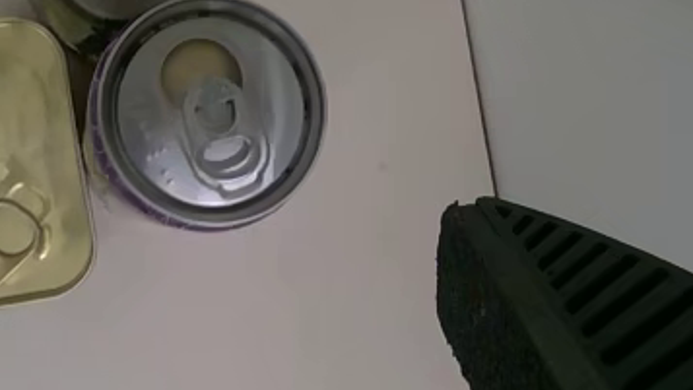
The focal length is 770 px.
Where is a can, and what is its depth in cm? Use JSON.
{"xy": [208, 105], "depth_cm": 17.9}
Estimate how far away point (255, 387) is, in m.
0.33
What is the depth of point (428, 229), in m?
0.35
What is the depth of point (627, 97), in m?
0.27
